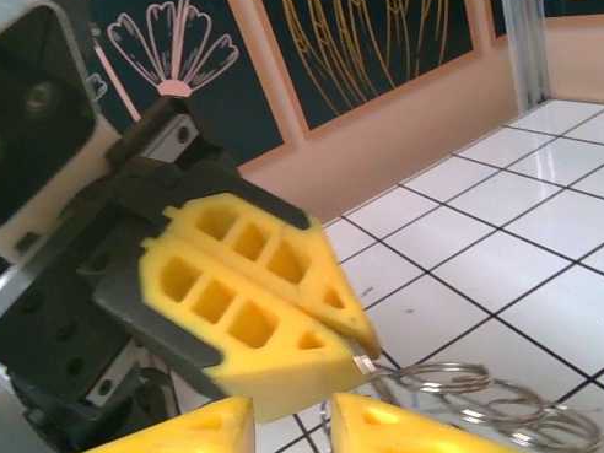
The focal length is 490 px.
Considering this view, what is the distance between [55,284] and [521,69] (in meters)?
0.875

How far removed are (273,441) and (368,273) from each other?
231 mm

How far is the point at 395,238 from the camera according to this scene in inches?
24.04

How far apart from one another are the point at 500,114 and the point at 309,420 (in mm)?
659

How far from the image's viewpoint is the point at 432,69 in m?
0.782

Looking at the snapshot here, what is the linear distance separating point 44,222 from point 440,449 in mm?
127

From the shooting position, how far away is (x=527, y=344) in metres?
0.406

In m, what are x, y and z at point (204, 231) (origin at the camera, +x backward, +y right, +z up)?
(-0.133, -0.027, -0.001)

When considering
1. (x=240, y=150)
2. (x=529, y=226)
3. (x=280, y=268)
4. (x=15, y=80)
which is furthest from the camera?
(x=240, y=150)

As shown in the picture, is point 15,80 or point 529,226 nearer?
point 15,80

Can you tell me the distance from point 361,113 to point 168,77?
0.965 feet

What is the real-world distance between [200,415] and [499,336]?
1.300 feet

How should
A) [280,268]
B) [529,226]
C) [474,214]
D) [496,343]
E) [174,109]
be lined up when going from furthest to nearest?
[474,214] > [529,226] > [496,343] > [174,109] > [280,268]

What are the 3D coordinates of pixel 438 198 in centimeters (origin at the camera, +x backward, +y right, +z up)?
(-65.6, 18.2, 3.7)

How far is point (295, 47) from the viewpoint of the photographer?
2.263 feet

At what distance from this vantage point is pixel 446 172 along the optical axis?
71.2cm

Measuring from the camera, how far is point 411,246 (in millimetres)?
586

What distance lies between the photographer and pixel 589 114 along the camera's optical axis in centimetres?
70.6

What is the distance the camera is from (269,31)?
0.669 meters

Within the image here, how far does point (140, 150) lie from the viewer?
6.25 inches

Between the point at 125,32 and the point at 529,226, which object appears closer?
the point at 529,226

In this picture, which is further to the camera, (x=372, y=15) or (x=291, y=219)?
(x=372, y=15)

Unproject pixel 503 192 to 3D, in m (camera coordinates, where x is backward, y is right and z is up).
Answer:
(-0.615, 0.251, 0.042)
